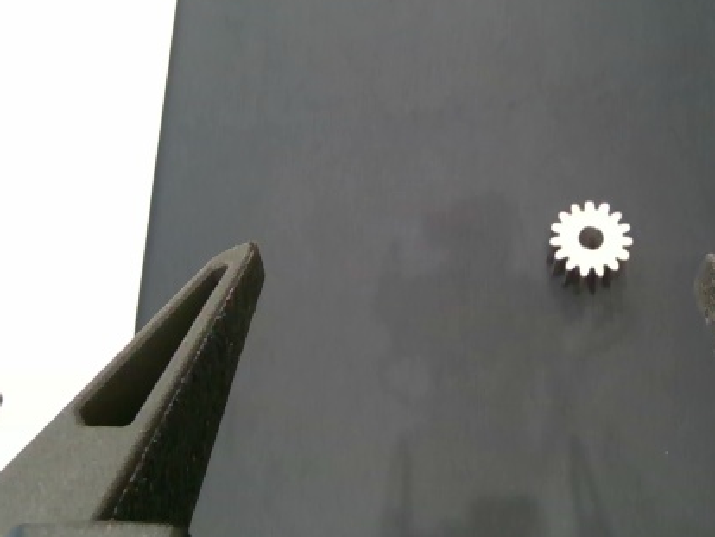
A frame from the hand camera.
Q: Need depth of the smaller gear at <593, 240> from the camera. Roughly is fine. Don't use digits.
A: Thirty-seven centimetres
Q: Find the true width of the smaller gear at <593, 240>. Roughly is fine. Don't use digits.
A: Five centimetres
